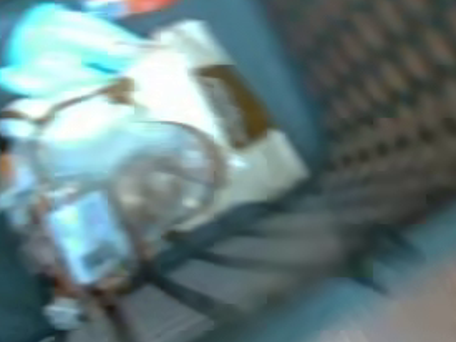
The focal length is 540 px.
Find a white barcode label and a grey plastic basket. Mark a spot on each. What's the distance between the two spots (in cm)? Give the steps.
White barcode label: pixel (85, 223), depth ≈ 37.2 cm
Grey plastic basket: pixel (426, 29), depth ≈ 31.1 cm
Gap in the image plane ≈ 24.6 cm
Depth gap = 37.2 − 31.1 = 6.1 cm
Straight-line distance = √(gap in the image plane² + depth gap²) = √(24.6² + 6.1²) = 25.3 cm
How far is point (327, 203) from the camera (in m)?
0.390
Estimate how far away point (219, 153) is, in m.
0.414
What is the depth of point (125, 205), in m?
0.384
